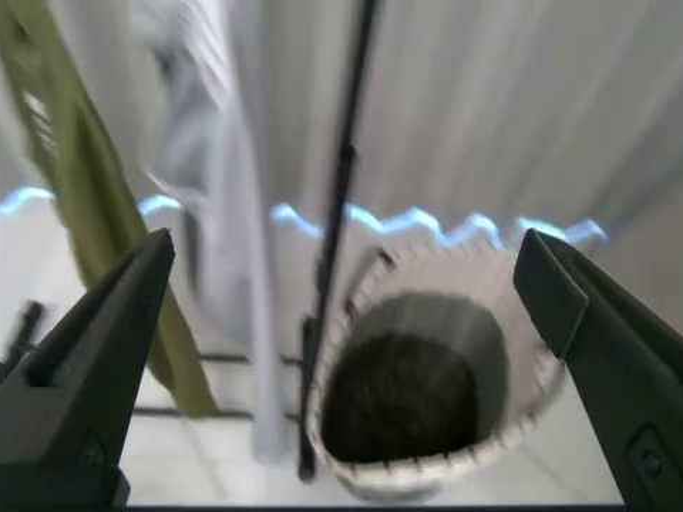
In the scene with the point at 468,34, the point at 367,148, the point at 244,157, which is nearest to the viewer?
the point at 244,157

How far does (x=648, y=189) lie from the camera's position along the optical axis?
1412 mm

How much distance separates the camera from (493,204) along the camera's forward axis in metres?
1.526

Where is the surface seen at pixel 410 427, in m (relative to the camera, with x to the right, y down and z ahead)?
(0.164, 0.411, 1.106)

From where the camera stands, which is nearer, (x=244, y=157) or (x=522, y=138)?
(x=244, y=157)

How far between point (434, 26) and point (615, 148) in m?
0.698

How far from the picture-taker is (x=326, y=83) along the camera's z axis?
3.712ft

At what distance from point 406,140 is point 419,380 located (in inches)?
25.69

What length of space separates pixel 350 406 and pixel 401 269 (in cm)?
41.7

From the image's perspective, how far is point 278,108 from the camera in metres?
1.179

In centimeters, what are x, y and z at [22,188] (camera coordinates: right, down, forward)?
(-101.3, -21.5, 137.2)

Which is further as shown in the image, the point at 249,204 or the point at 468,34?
the point at 468,34

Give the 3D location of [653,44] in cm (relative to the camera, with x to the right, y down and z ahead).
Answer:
(74.2, -50.4, 112.3)

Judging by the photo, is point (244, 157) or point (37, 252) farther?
point (37, 252)

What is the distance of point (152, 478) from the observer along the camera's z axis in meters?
0.970

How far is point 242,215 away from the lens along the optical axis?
15.26 inches

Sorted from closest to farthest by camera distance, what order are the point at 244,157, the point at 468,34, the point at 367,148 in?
1. the point at 244,157
2. the point at 468,34
3. the point at 367,148

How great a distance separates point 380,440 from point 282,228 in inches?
27.97

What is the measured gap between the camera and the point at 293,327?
4.152 feet

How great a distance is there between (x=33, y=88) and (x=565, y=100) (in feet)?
3.977

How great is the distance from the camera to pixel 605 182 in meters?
1.472

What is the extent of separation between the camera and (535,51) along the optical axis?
3.638ft

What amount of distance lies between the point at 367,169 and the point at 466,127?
0.299 metres
